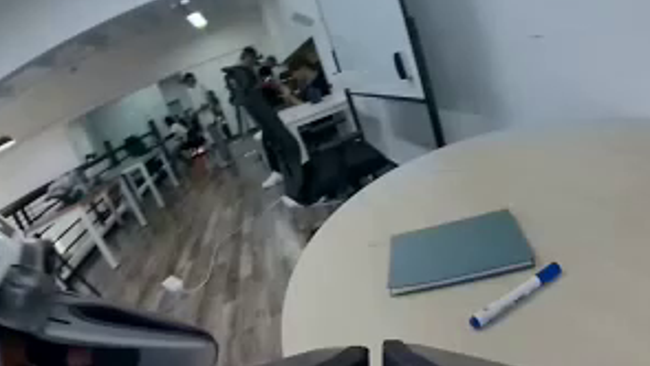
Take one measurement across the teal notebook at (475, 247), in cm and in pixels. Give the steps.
Actual size ≈ 24.7 cm
Opposite edges: (388, 265), (526, 238)
Apparent size = √((526 − 388)² + (265 − 238)²) = 141 px
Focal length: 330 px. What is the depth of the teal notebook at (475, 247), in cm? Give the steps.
Distance = focal length × actual size ÷ apparent size = 330 × 24.7 ÷ 141 = 57.8 cm
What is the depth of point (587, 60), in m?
0.934
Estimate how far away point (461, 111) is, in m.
1.758
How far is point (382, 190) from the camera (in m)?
0.939
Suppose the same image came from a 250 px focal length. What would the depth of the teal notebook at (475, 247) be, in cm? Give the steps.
Distance = focal length × actual size ÷ apparent size = 250 × 24.7 ÷ 141 = 43.8 cm
